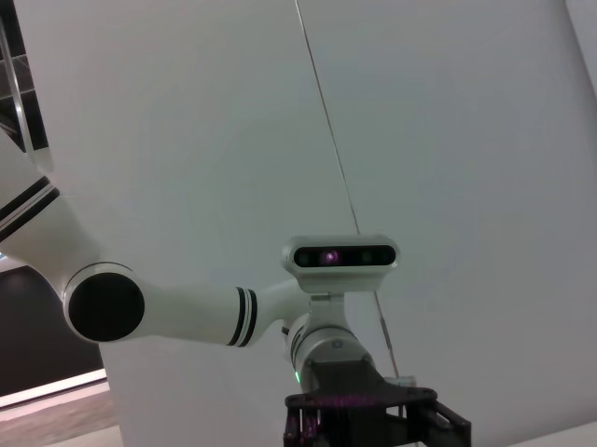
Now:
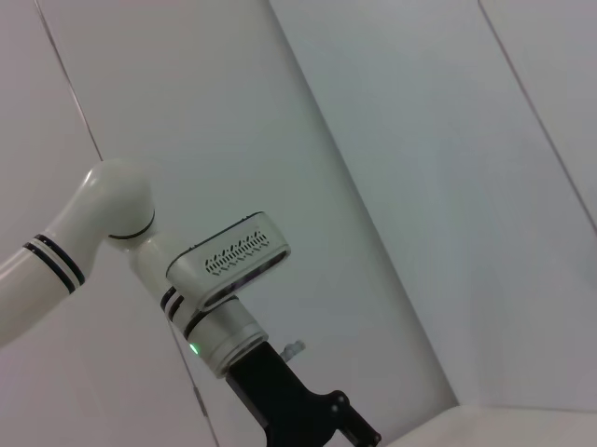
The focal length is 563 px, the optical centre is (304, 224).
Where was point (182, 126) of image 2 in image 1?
[399, 35]
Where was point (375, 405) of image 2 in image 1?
[575, 376]
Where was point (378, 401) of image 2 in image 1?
[580, 373]
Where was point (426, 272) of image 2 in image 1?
out of view
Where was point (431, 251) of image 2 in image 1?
out of view
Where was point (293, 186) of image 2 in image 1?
[518, 114]
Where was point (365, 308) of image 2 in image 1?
[583, 267]
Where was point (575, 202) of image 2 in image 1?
out of view
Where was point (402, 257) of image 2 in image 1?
out of view
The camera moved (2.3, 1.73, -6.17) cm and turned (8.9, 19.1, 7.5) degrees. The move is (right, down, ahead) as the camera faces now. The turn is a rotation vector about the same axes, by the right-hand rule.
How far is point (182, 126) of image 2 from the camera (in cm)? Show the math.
In image 1: (399, 35)
Lens distortion: small
With the camera's turn undone = (399, 35) rotated by (-8.9, -19.1, -7.5) degrees = (191, 130)
Shift in x = 191 - 182 = 9 px, too small to triangulate
Estimated depth ~ 85.8 cm
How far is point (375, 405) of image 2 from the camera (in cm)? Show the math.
In image 1: (575, 376)
Lens distortion: small
With the camera's turn undone = (575, 376) rotated by (-8.9, -19.1, -7.5) degrees = (398, 430)
Shift in y = 430 - 405 = 25 px
Pixels from centre = 430 - 224 = 206 px
Depth = (focal length * move down - pixels from centre * move ahead) / shift = (563 * 1.73 - 206 * (-6.17)) / 25 = (973.99 - (-1271.02)) / 25 = 2245.01 / 25 = 89.8 cm
